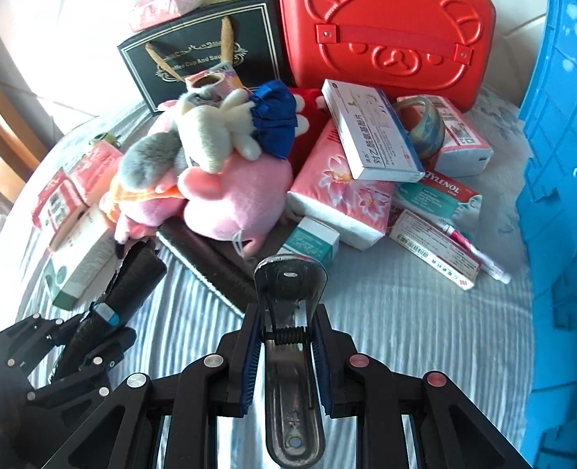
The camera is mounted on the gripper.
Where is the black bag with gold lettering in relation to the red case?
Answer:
The black bag is next to the red case, on its left.
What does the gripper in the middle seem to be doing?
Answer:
It seems to be gripping or picking up a long, shiny metal object from a cluttered table.
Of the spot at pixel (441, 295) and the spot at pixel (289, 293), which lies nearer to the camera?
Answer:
the spot at pixel (289, 293)
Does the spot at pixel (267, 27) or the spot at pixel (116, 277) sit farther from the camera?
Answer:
the spot at pixel (267, 27)
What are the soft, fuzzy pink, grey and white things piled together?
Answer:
Plush toys
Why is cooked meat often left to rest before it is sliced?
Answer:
So it keeps more of its juices
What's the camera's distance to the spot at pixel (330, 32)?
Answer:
around 248 mm
